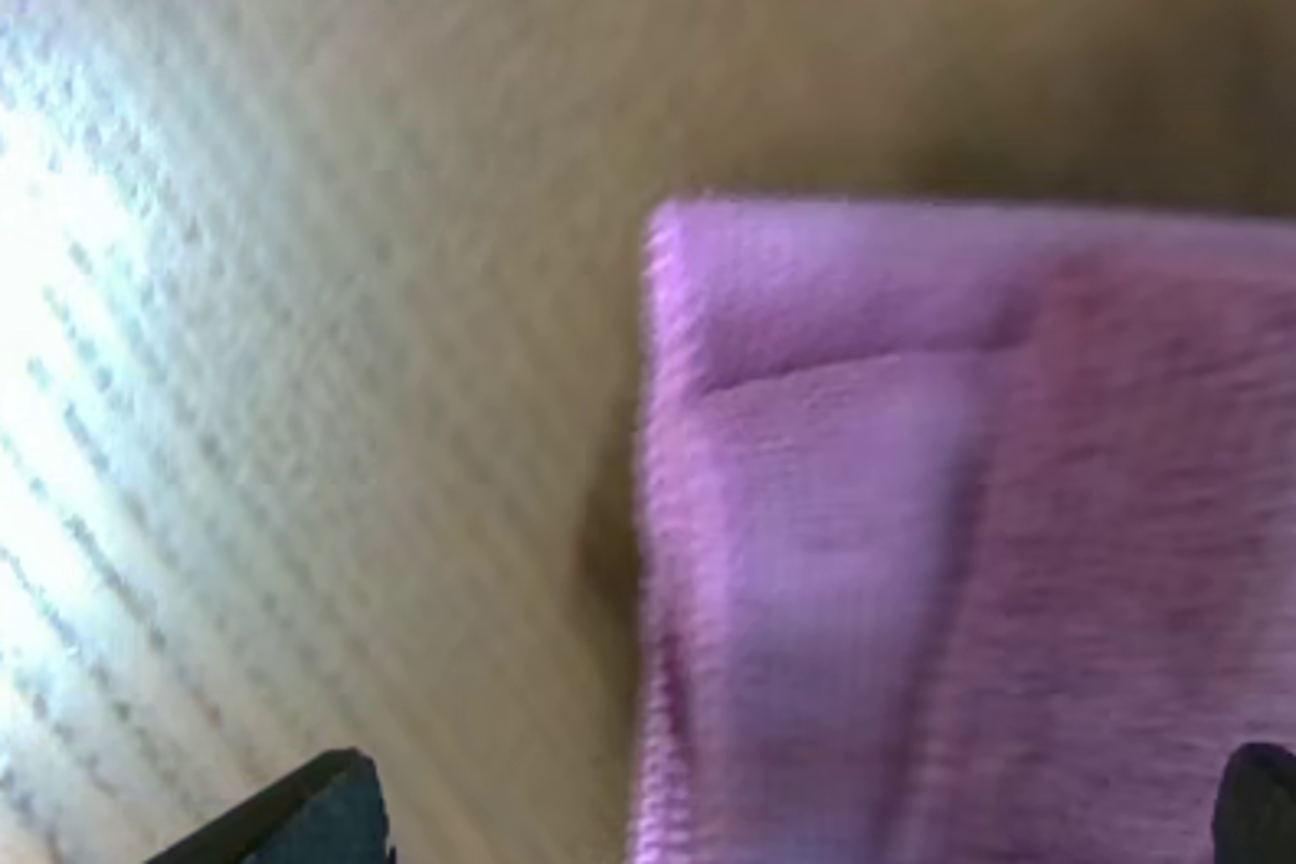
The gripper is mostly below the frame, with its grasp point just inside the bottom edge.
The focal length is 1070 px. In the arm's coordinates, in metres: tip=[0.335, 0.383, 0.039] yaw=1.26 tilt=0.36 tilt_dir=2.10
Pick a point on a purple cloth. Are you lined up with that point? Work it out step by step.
Purple cloth: at (1134, 492)
Going straight down, the gripper lands at: (711, 676)
Gap right in the image: about 0.050 m
Gap up in the image: about 0.023 m
Image right, in the arm's axes = (cos(yaw), sin(yaw)) = (cos(1.26), sin(1.26)) = (0.306, 0.952)
Image up, in the arm's axes = (-sin(yaw), cos(yaw)) = (-0.952, 0.306)
Move = gap right * image right + gap up * image up = 0.050 * (0.306, 0.952) + 0.023 * (-0.952, 0.306) = (-0.007, 0.055) m
Target = tip + move = (0.335, 0.383) + (-0.007, 0.055) = (0.328, 0.438) m
Distance to move = sqrt((-0.007)^2 + 0.055^2) = 0.055 m
Lined up (within 0.02 m)? 0.055 >= 0.02, so no
